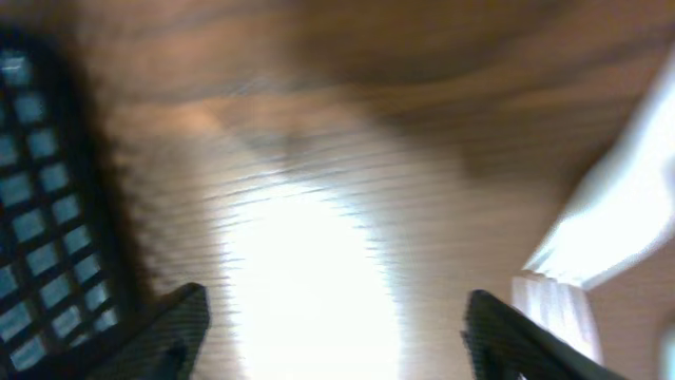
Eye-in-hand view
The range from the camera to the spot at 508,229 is 13.7 centimeters.
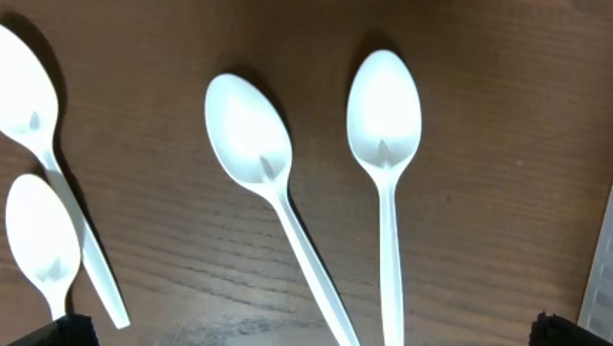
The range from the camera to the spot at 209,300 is 24.8 centimeters.
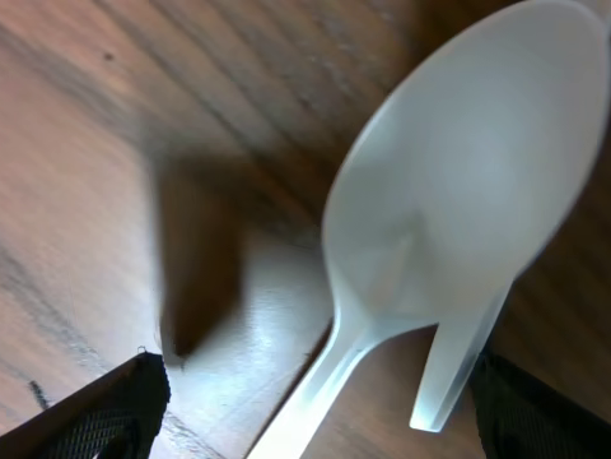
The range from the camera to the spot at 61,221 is 9.1 centimeters.
